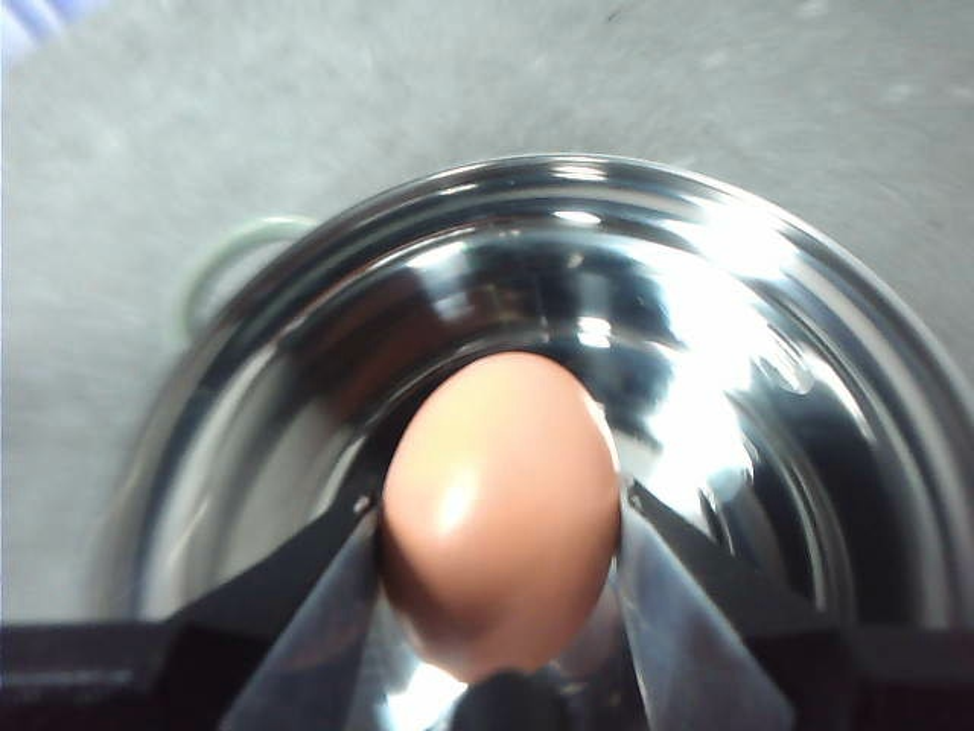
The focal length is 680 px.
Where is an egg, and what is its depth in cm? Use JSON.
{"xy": [498, 529], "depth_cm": 10.3}
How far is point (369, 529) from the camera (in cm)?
11.0
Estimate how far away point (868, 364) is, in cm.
17.4
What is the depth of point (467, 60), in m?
0.453
